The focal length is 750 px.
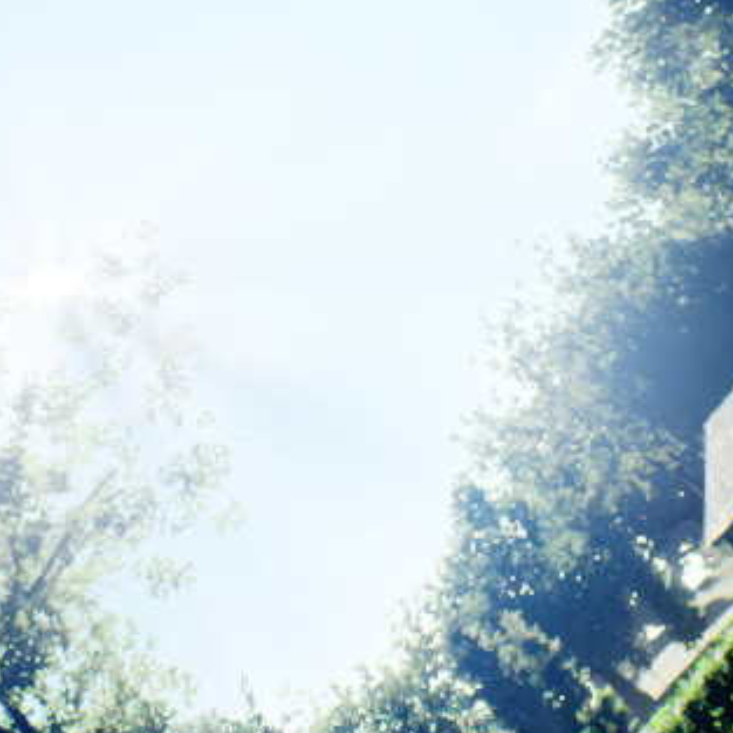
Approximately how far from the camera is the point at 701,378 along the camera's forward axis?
1642 inches

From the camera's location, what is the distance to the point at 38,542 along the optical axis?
57.5 ft

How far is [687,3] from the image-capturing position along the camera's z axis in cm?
4011

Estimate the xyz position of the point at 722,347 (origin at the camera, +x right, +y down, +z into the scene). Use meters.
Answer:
(19.11, -1.78, 42.92)

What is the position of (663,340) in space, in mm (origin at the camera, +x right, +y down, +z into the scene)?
(15860, -2117, 42360)

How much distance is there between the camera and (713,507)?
19.2m

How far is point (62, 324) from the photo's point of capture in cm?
1857

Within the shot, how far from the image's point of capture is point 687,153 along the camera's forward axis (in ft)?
188

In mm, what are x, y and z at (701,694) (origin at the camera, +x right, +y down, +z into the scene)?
(14521, 13576, 38067)

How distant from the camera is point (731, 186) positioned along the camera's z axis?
5325 cm

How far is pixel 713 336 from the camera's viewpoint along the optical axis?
43765mm

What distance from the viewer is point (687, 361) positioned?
41.8 metres
